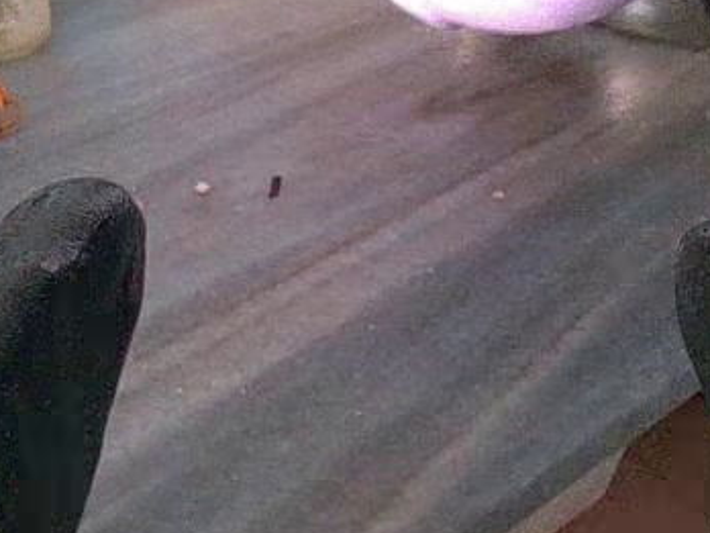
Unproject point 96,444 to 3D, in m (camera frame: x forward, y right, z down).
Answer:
(0.089, -0.027, 0.019)

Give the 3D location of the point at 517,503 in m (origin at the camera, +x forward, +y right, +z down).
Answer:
(0.170, 0.032, 0.047)

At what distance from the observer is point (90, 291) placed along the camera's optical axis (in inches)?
3.27

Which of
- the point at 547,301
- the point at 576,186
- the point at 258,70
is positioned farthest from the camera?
the point at 258,70

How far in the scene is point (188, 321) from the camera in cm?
19.9

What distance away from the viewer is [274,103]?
0.928 ft

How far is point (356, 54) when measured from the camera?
31.5cm

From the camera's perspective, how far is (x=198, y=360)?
0.190m

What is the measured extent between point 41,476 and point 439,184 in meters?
0.187

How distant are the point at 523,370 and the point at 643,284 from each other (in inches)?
1.84

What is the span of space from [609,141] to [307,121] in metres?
0.099

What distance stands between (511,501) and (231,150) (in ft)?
0.459

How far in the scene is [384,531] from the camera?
16.0cm

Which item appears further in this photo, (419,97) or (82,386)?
(419,97)

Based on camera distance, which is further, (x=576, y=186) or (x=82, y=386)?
(x=576, y=186)

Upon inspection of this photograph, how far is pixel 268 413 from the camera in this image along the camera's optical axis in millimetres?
179

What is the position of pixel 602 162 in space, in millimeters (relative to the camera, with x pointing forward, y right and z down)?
(258, 78, -33)

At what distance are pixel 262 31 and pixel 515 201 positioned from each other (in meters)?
0.143

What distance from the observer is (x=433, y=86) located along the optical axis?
0.295 m

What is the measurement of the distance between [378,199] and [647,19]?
0.158m

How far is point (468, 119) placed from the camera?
27.7 centimetres

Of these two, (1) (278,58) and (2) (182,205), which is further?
(1) (278,58)

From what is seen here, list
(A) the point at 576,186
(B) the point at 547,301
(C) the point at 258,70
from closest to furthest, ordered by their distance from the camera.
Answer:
(B) the point at 547,301
(A) the point at 576,186
(C) the point at 258,70
